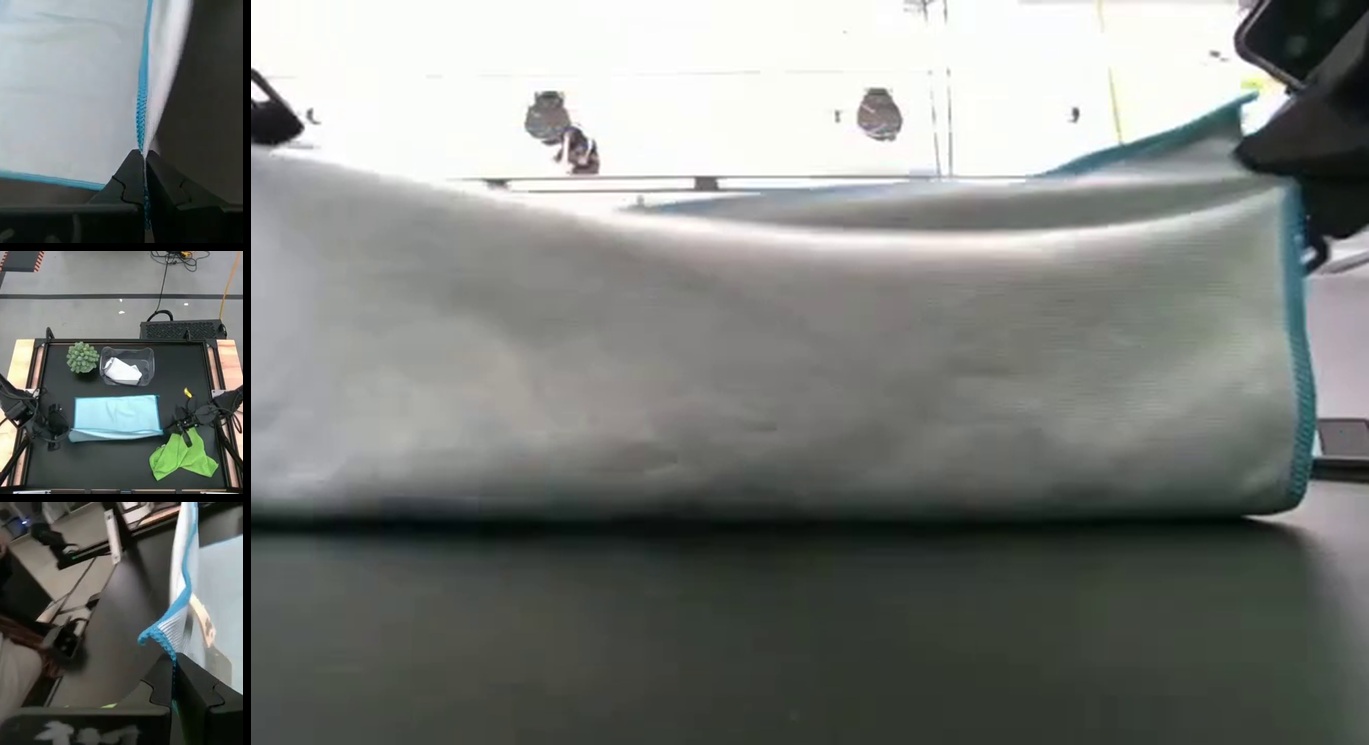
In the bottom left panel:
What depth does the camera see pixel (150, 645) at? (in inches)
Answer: Somewhere near 12.1 inches.
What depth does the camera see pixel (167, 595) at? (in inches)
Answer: Somewhere near 14.8 inches.
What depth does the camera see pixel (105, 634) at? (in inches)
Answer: Somewhere near 14.9 inches.
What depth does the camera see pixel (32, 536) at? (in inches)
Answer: Somewhere near 27.9 inches.
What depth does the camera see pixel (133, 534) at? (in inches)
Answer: Somewhere near 25.9 inches.
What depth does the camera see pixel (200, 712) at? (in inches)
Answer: Somewhere near 2.4 inches.
